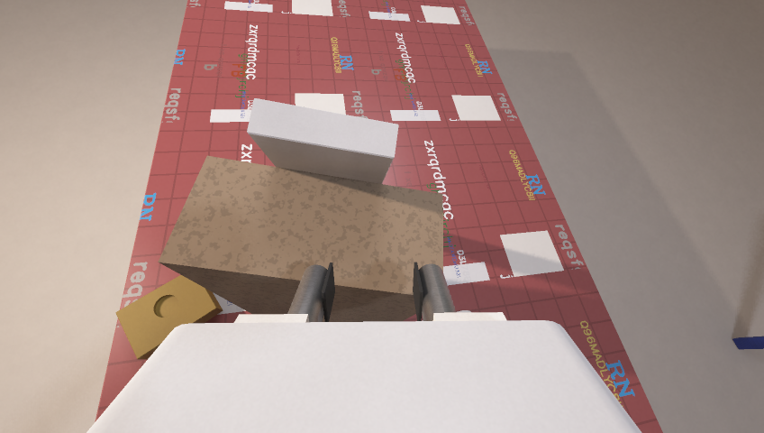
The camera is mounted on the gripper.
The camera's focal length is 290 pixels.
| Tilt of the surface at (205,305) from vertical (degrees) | 90 |
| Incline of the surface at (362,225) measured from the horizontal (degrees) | 0 |
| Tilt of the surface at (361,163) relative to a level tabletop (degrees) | 72 |
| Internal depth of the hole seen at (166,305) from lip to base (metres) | 0.003 |
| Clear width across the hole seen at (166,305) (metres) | 0.021 |
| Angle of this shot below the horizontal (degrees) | 63 |
